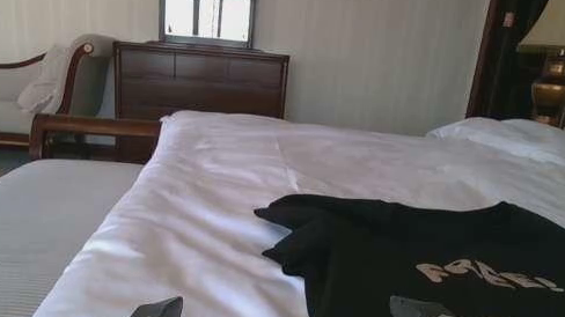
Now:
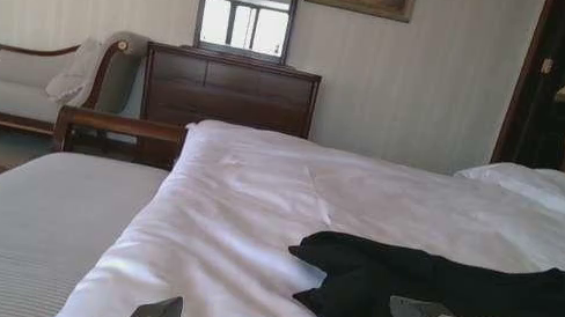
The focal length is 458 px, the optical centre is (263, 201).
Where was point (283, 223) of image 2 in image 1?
[253, 194]
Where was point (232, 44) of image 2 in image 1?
[199, 34]
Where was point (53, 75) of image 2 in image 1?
[23, 86]
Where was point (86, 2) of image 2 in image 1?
[46, 10]
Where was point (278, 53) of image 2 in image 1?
[245, 38]
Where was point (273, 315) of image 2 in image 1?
[244, 270]
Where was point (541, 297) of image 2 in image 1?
[493, 230]
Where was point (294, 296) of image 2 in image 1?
[263, 253]
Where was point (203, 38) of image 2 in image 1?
[168, 32]
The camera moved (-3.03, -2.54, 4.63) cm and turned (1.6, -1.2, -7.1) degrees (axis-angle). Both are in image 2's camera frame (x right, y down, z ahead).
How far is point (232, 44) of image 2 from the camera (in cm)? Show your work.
Match in image 1: (199, 34)
Lens distortion: small
With the camera's turn undone = (199, 34) rotated by (-1.6, 1.2, 7.1) degrees = (229, 43)
Parallax in x = 229 - 232 = -3 px, too small to triangulate
Depth ≈ 336.8 cm
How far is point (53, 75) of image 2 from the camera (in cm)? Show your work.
Match in image 1: (23, 86)
Lens distortion: small
With the camera's turn undone = (23, 86) rotated by (-1.6, 1.2, 7.1) degrees = (52, 73)
Parallax in y = 73 - 75 = -2 px, too small to triangulate
Depth ≈ 322.8 cm
